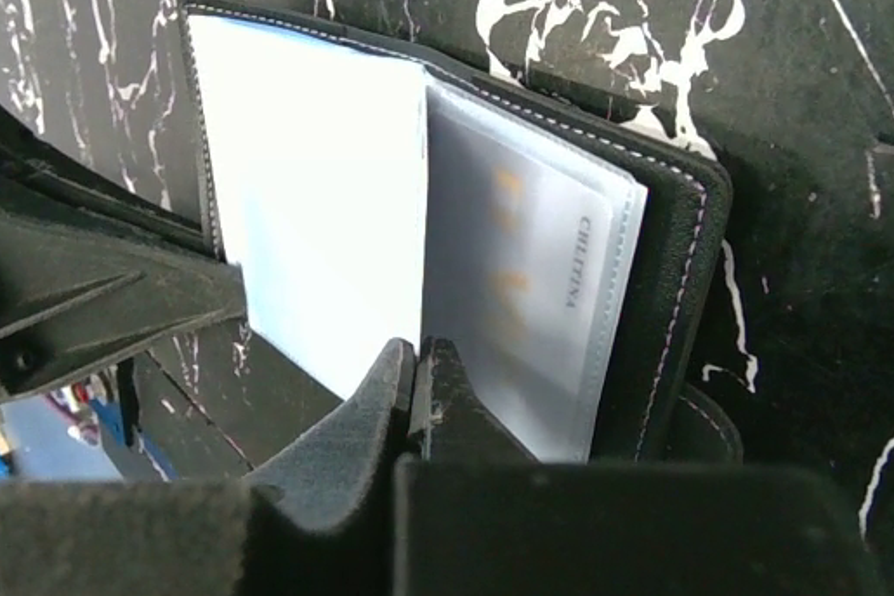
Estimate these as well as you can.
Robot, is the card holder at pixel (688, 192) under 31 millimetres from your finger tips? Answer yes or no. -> no
